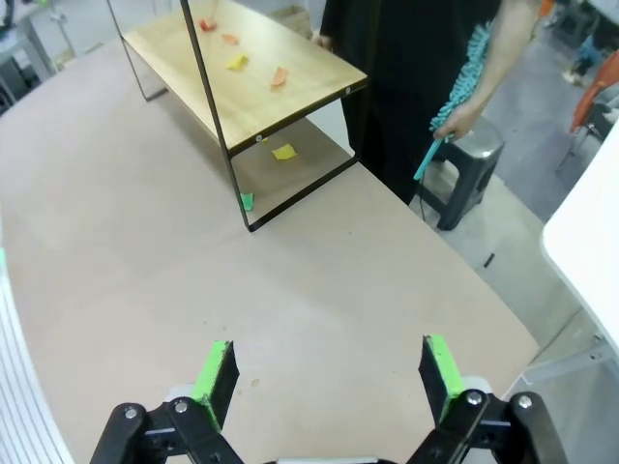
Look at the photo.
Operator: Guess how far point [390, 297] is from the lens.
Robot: 16.9 in
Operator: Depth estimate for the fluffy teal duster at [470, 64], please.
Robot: 23.3 in
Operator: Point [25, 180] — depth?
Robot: 21.5 in
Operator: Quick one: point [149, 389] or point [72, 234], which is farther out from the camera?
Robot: Point [72, 234]
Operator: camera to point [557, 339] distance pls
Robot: 45.6 in
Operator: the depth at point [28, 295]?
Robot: 17.0 in
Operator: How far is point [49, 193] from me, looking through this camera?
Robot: 20.7 in
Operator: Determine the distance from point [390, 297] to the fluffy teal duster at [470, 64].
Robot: 20.1 in
